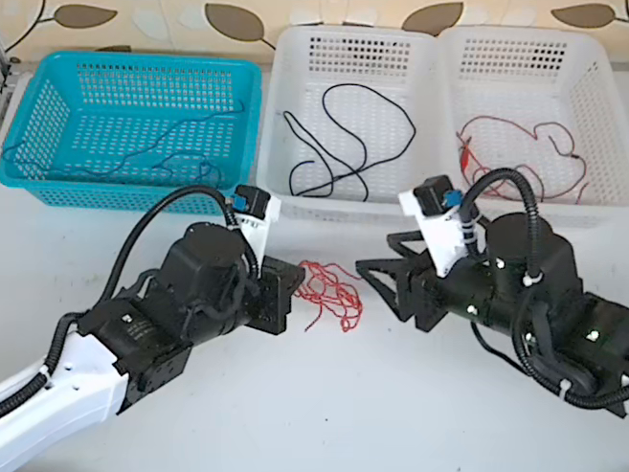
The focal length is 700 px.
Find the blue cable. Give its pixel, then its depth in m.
(168, 155), 1.098 m
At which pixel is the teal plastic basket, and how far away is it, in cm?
(129, 132), 113.7 cm
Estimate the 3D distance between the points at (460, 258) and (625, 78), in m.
0.698
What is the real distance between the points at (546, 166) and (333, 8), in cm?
42.2
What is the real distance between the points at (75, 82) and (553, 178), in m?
0.761
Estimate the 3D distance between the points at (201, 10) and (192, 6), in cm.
1.5
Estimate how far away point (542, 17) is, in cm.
117.6
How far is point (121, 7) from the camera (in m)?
1.167
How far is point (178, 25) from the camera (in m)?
1.196
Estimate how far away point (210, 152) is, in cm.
111.2
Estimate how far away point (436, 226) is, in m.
0.672
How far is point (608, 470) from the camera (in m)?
0.814
